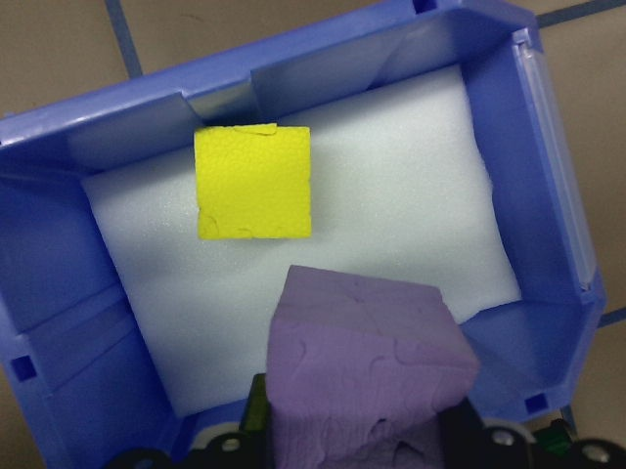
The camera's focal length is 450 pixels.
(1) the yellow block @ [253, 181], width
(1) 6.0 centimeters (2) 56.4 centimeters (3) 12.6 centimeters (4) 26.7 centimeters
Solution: (1)
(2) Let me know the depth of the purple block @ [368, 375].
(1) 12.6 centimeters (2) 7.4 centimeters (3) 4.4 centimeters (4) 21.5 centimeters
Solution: (1)
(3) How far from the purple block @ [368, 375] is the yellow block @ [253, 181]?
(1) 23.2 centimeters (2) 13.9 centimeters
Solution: (2)
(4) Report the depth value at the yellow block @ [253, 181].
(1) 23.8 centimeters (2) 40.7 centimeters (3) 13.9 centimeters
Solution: (1)
